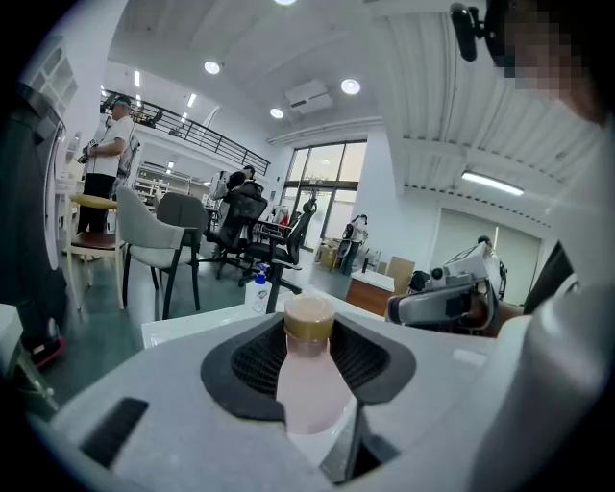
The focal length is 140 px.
Determine whether point x=418, y=159 is positioned at a distance of less than 0.9 m from the camera. Write 1 for yes and 0 for no.
Answer:
0
How far away from the viewer does point x=425, y=213 sit? Tell me briefly.
Answer:
In camera coordinates, point x=425, y=213 has a depth of 3.18 m.
Tell me the distance from the viewpoint to point x=226, y=202. Tell me briefly.
Answer:
Looking through the camera, point x=226, y=202 is about 1.49 m away.
